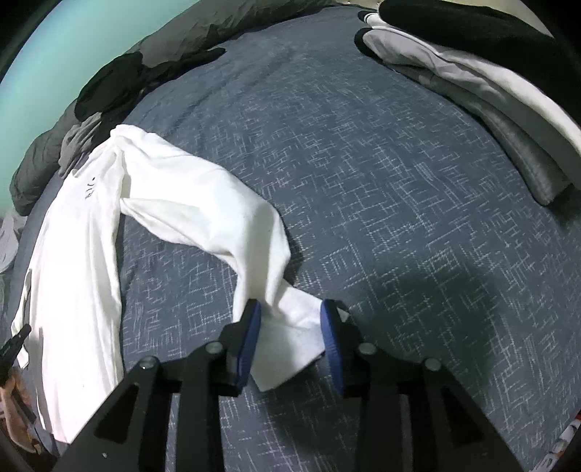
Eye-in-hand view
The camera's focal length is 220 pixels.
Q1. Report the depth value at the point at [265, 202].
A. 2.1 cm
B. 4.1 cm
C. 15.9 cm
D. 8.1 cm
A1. C

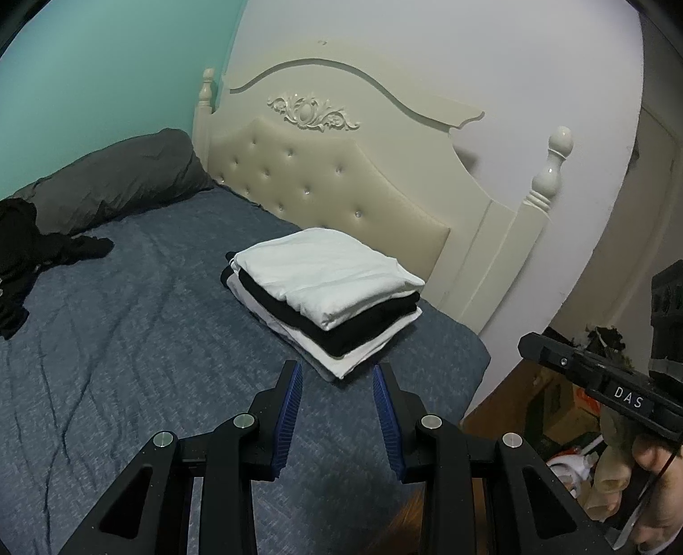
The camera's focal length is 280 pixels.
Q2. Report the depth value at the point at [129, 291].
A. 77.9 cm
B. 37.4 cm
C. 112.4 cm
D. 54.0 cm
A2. D

